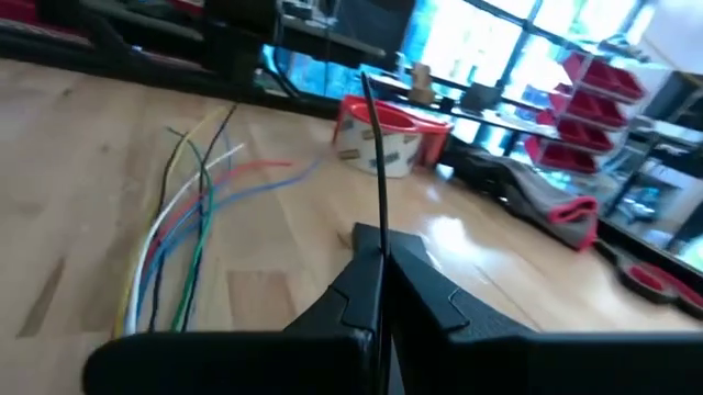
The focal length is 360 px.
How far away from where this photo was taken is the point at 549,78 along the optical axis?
4104mm

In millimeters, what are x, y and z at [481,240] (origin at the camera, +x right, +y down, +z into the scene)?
(113, 37, 311)

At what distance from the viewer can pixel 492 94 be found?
279.9cm

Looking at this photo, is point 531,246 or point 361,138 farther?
point 361,138

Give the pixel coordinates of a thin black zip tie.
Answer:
(376, 155)

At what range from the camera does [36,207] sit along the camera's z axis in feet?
0.61

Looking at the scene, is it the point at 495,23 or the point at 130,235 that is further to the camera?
the point at 495,23

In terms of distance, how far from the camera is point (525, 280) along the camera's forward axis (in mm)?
267

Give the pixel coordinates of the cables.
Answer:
[162,250]

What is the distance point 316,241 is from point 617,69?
4995 millimetres

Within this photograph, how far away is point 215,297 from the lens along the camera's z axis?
165 mm

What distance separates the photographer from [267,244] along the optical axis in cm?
21.5

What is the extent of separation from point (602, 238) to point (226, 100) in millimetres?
493

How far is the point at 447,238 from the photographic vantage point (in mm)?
296

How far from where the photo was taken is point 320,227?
0.823 feet

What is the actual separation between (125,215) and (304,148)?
8.62 inches

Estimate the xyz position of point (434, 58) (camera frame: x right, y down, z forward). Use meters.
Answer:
(0.847, -1.440, 3.666)

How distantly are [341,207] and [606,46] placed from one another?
4953 mm

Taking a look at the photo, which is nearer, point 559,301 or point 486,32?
point 559,301
